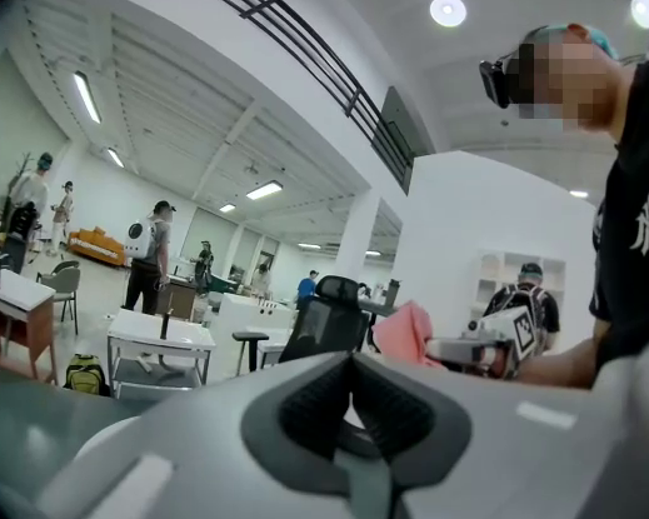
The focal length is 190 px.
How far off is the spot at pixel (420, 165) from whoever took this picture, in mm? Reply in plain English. Along the camera's viewing axis, the spot at pixel (420, 165) is 2870 millimetres out.
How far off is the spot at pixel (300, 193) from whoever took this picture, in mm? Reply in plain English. Along the camera's viewing axis, the spot at pixel (300, 193) is 3571 millimetres out.
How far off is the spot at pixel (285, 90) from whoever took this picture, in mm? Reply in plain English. Along the camera's viewing axis, the spot at pixel (285, 90) is 1258 millimetres out.
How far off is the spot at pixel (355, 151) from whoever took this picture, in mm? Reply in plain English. Along the camera's viewing axis, the spot at pixel (355, 151) is 1893 millimetres out.
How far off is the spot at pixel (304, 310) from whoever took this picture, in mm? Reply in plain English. Along the camera's viewing axis, the spot at pixel (304, 310) is 1352 millimetres out.
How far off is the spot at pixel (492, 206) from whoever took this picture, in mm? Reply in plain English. Along the camera's viewing axis, the spot at pixel (492, 206) is 1878 millimetres out.
